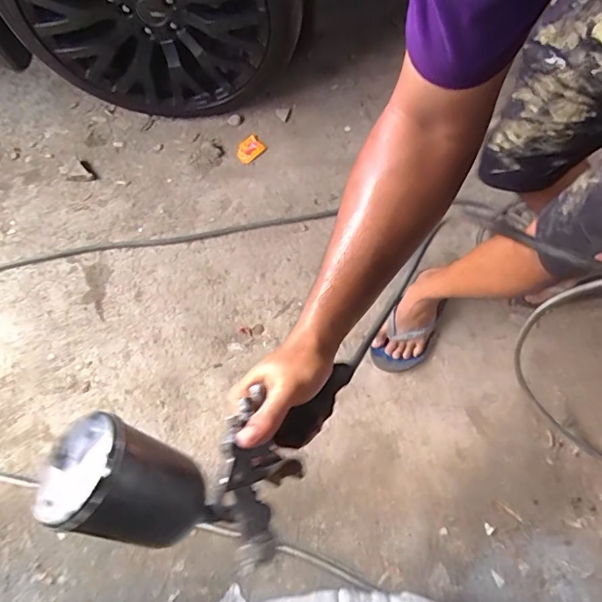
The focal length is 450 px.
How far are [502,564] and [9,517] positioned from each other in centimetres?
110.4

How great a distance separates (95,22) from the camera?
105.4 centimetres

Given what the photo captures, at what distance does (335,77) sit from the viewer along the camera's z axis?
1.370m

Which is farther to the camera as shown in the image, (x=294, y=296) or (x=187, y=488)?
(x=294, y=296)

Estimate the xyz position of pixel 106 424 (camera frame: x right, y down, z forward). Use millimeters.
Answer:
(-143, 91, 330)

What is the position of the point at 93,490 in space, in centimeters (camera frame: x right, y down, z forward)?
(-13.8, 12.7, 30.0)

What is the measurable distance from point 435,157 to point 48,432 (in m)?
1.076

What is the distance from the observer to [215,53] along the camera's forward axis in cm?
114.0

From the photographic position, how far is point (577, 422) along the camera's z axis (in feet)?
3.481

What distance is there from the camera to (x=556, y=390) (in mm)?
1079

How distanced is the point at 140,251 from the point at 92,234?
0.149 m

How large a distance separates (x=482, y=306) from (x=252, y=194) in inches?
26.86

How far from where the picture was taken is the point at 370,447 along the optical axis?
103.8 cm

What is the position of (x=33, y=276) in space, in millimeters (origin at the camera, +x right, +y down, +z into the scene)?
(-719, -66, 1208)

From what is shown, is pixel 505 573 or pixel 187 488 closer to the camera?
pixel 187 488

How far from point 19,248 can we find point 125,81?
1.760 ft

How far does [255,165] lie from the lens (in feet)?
4.217

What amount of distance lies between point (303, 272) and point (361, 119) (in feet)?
1.681

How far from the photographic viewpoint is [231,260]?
3.945 feet

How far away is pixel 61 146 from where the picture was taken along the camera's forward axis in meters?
1.346

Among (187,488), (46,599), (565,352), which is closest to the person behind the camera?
(187,488)

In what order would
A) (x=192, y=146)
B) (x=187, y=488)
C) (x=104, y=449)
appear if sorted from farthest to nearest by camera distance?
(x=192, y=146) > (x=187, y=488) > (x=104, y=449)

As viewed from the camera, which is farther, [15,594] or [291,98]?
[291,98]
